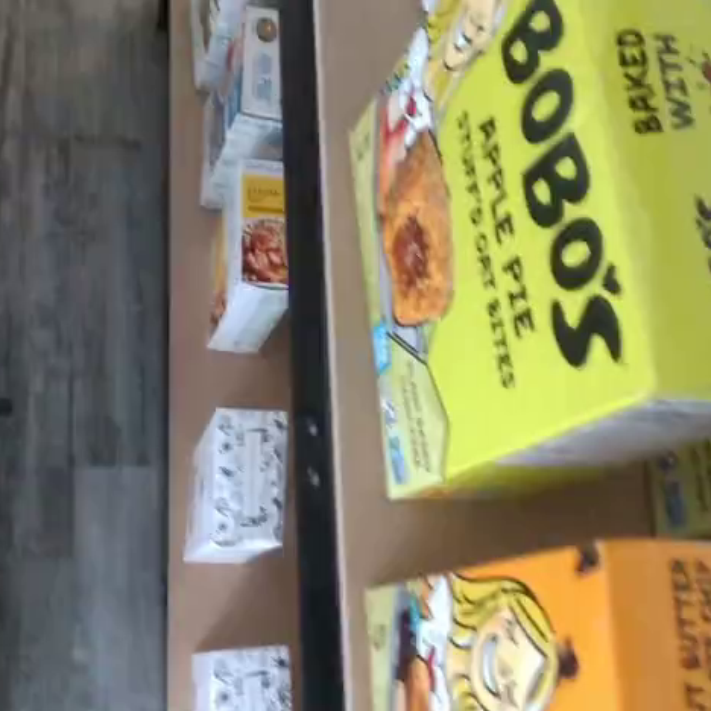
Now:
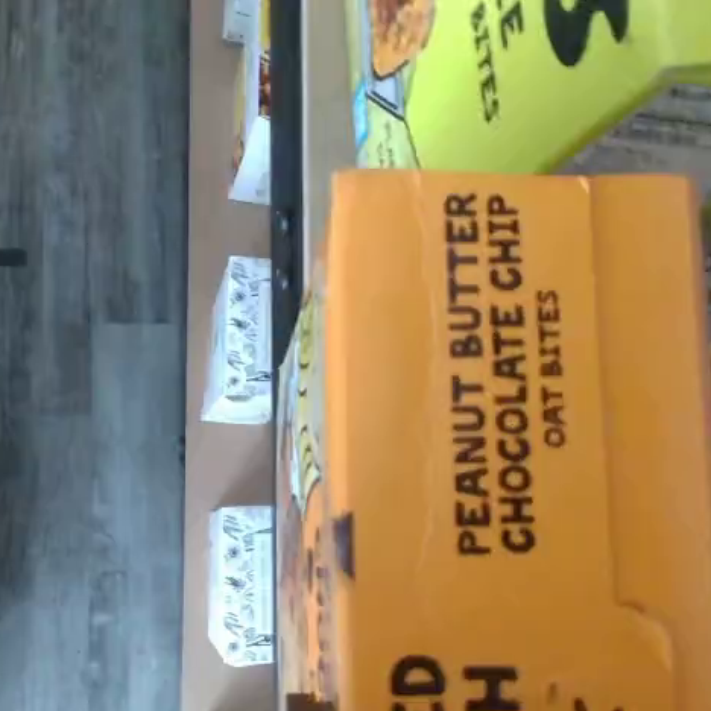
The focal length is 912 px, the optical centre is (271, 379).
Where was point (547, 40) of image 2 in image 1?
[555, 343]
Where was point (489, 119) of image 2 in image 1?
[506, 385]
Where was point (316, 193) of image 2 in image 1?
[345, 407]
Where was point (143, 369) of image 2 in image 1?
[125, 512]
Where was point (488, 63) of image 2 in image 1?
[503, 344]
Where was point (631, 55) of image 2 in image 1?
[625, 374]
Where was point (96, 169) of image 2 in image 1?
[79, 322]
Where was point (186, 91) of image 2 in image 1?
[163, 250]
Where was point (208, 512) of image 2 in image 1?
[192, 654]
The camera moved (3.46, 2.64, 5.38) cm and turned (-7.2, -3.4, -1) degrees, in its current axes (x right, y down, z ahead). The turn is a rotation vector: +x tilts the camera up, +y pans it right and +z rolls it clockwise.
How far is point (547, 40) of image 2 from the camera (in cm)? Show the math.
In image 1: (555, 343)
Lens distortion: small
With the camera's turn undone = (555, 343) rotated by (7.2, 3.4, 1) degrees = (621, 231)
Parallax in y = 231 - 40 = 191 px
Pixels from centre = 231 - 379 = -148 px
Depth = (focal length * move down - pixels from centre * move ahead) / parallax = (912 * 2.64 - (-148) * 5.38) / 191 = (2407.68 - (-796.24)) / 191 = 3203.92 / 191 = 16.8 cm
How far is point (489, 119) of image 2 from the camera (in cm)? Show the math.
In image 1: (506, 385)
Lens distortion: small
With the camera's turn undone = (506, 385) rotated by (7.2, 3.4, 1) degrees = (567, 274)
Parallax in y = 274 - 119 = 155 px
Pixels from centre = 274 - 379 = -105 px
Depth = (focal length * move down - pixels from centre * move ahead) / parallax = (912 * 2.64 - (-105) * 5.38) / 155 = (2407.68 - (-564.9)) / 155 = 2972.58 / 155 = 19.2 cm
